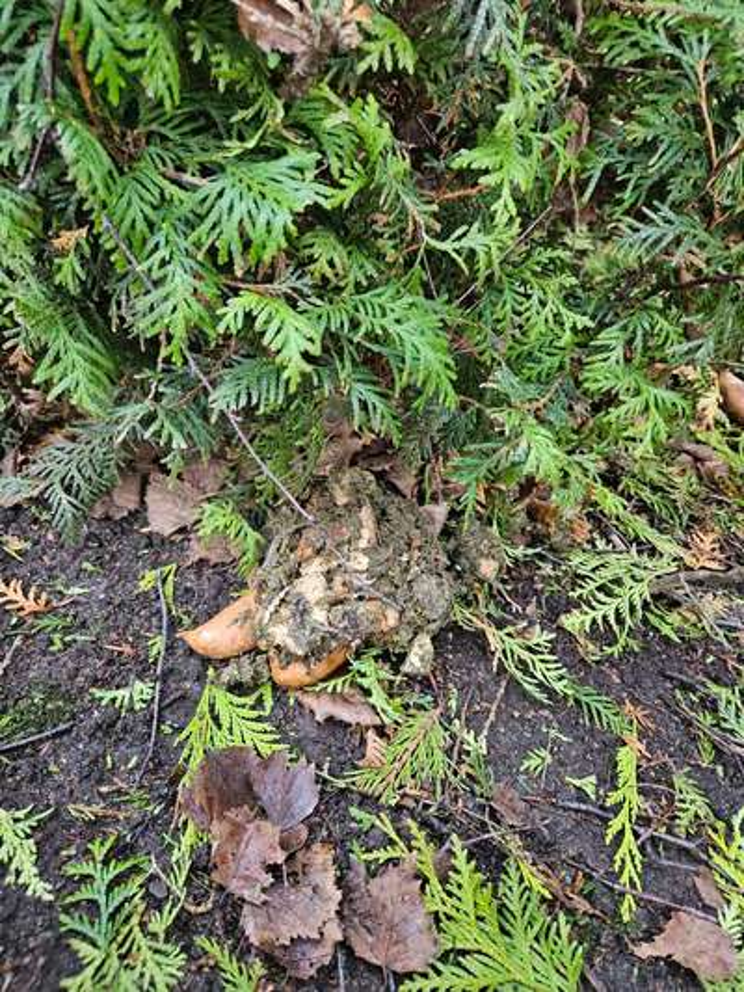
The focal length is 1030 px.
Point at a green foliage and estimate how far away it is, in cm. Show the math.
Location: (625, 827)
Edges: (624, 745), (627, 922)
Size in pixels = √((627 - 624)² + (922 - 745)²) = 177 px
Physical size ≈ 8.8 cm
Depth = focal length × physical size / size in pixels = 1030 × 8.8 / 177 = 51.2 cm
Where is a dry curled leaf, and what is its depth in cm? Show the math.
Location: (252, 788)
Edges: (183, 790), (317, 790)
Size in pixels = 317 - 183 = 134 px
Physical size ≈ 6.2 cm
Depth = focal length × physical size / size in pixels = 1030 × 6.2 / 134 = 47.7 cm
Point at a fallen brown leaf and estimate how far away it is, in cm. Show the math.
Location: (298, 914)
Edges: (283, 965), (320, 844)
Size in pixels = √((320 - 283)² + (965 - 844)²) = 127 px
Physical size ≈ 5.4 cm
Depth = focal length × physical size / size in pixels = 1030 × 5.4 / 127 = 43.8 cm
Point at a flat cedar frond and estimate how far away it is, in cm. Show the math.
Location: (493, 931)
Edges: (413, 845), (577, 989)
Size in pixels = √((577 - 413)² + (989 - 845)²) = 218 px
Physical size ≈ 9.6 cm
Depth = focal length × physical size / size in pixels = 1030 × 9.6 / 218 = 45.4 cm
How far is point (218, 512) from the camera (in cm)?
55.9
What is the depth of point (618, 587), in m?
0.614
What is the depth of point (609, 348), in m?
0.583
